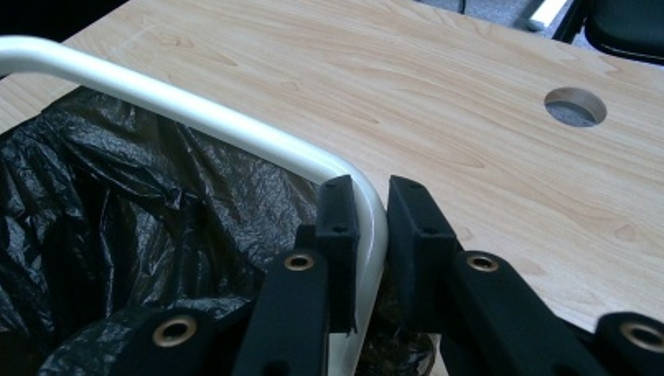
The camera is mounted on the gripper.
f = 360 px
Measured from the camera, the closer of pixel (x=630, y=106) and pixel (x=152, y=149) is pixel (x=152, y=149).
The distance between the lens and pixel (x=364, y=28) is 40.7 cm.
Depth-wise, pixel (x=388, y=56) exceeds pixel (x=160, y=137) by 22.7 cm.
